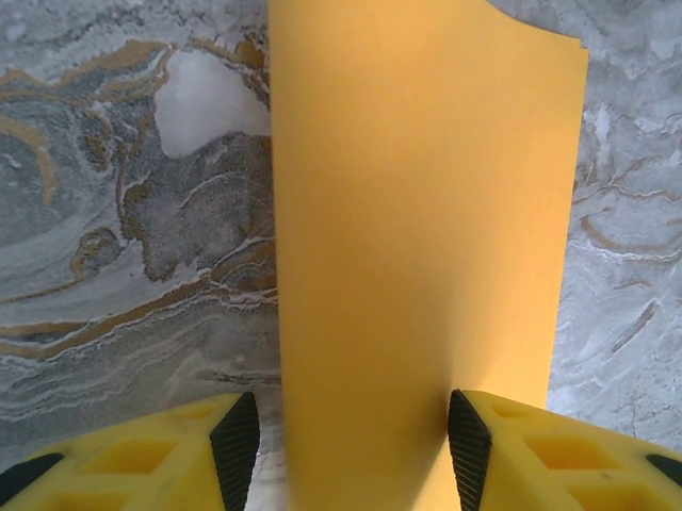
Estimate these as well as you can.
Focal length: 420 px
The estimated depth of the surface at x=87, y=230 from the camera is 7.4 centimeters.
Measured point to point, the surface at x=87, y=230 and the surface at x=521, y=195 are 9.5 centimeters apart.
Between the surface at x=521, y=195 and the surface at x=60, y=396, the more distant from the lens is the surface at x=521, y=195.
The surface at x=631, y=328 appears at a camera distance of 14.1 centimeters.
